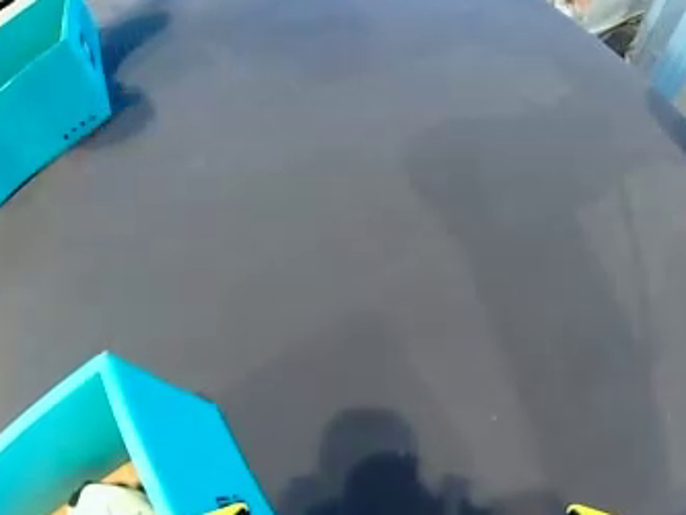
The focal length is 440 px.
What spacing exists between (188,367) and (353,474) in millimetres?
156

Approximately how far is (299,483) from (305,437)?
34mm

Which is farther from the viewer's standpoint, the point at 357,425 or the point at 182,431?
the point at 357,425

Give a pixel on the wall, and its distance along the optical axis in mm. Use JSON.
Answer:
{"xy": [178, 454], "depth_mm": 194}

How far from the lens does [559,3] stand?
72.45 inches

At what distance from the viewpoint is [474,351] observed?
12.32 inches

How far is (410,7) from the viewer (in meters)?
0.550

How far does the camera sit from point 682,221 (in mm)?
355

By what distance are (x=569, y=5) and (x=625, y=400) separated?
2.315 m

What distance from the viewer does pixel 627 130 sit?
0.417 meters

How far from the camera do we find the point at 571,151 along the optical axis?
40.2 centimetres

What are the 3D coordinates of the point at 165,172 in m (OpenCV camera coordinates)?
(-0.188, -0.097, 0.433)

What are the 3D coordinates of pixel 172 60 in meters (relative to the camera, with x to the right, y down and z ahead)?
(-0.247, -0.287, 0.542)

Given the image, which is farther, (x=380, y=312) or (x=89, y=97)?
(x=89, y=97)

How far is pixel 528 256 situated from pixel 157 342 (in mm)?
323

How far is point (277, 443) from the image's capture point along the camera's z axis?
0.965ft

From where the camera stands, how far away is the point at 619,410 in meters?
0.277

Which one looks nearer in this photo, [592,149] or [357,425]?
[357,425]
